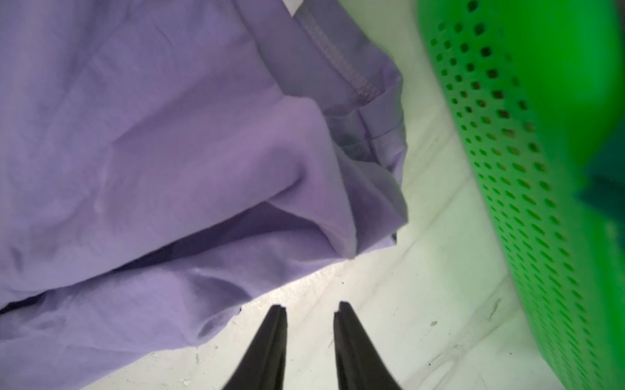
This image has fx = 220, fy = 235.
I want to know how far the point at (341, 62) is from the camera. Use cm.

12.5

Can you tell how far the point at (332, 100) is from the camera (cm)?

13.0

Work out whether the point at (108, 98) or the point at (342, 349) is the more distant one.

point at (108, 98)

